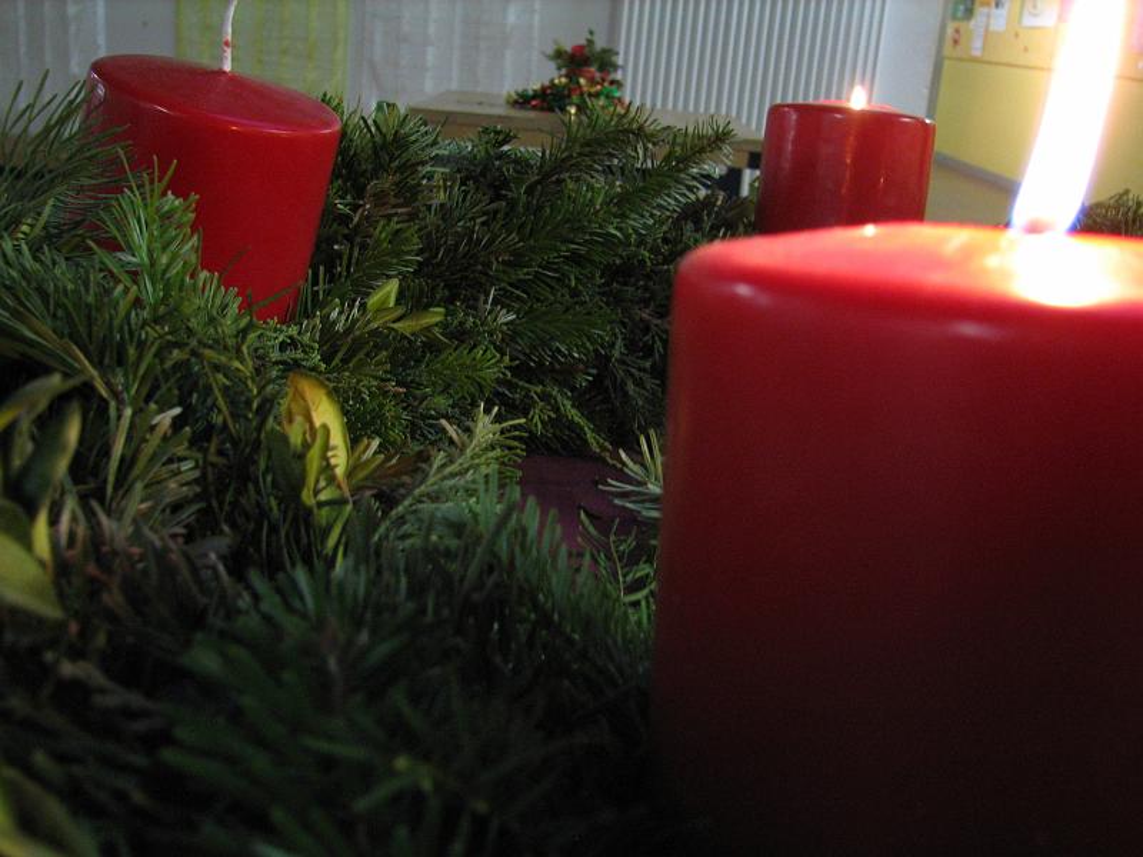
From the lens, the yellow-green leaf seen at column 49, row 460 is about 44.7 centimetres away.
